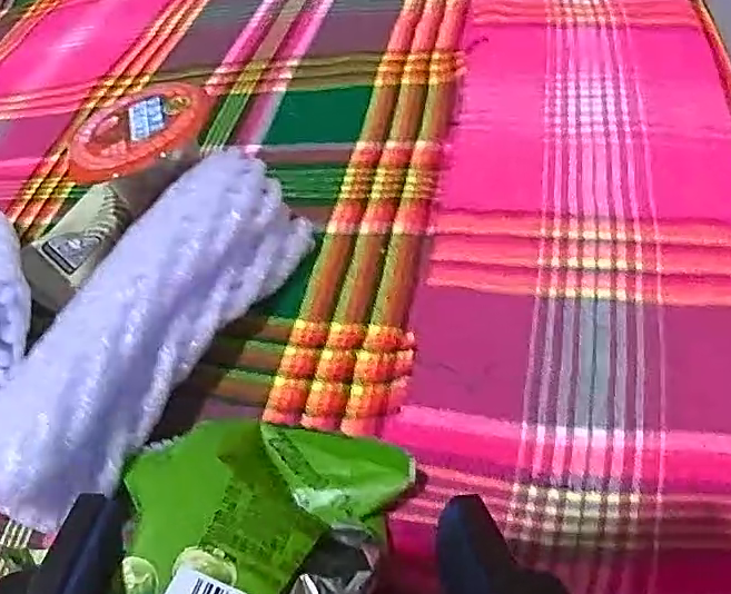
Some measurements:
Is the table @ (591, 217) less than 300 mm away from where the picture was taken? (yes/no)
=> yes
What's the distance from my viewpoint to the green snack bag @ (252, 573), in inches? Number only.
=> 3.9
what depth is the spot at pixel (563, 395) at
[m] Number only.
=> 0.152
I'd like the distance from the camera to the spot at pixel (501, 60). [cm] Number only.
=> 24.1
